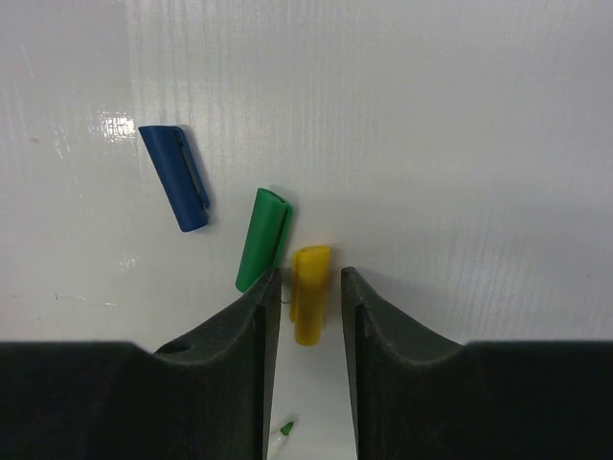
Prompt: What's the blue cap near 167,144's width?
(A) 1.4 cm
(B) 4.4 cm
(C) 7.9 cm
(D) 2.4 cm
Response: (A)

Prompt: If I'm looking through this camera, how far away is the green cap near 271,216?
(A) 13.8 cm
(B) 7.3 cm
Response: (A)

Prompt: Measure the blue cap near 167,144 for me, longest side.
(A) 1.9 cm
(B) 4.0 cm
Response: (B)

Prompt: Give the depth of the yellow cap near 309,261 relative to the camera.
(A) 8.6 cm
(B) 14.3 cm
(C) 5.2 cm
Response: (B)

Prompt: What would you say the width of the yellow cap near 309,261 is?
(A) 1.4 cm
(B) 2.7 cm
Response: (A)

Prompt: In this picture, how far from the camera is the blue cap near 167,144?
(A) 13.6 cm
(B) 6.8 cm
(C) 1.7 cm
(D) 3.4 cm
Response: (A)

